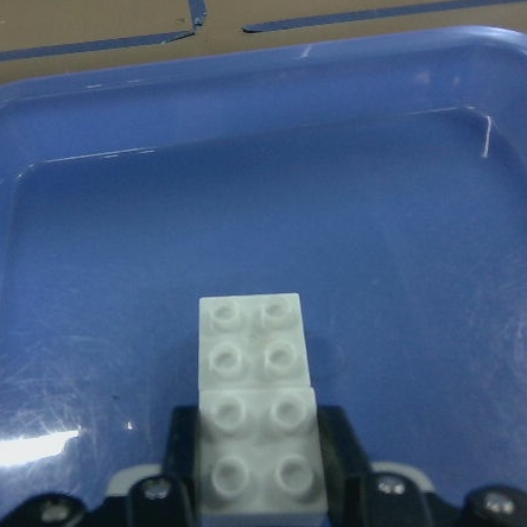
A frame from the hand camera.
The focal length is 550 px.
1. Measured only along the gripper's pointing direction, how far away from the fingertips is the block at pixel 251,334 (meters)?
Approx. 0.014 meters.
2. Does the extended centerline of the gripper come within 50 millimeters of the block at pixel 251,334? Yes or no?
Yes
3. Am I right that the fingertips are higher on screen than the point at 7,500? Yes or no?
Yes.
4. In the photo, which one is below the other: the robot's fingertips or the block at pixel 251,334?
The robot's fingertips.
